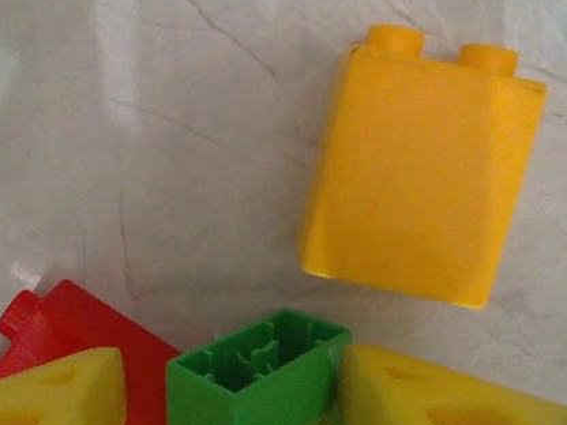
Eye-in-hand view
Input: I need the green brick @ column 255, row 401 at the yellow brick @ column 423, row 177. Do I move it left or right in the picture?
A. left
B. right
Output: B
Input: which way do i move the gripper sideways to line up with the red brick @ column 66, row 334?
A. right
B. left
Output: B
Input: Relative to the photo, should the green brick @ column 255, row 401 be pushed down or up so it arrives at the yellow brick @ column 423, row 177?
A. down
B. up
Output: B
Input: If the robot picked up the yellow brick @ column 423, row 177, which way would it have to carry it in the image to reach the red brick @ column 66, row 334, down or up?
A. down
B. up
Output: A
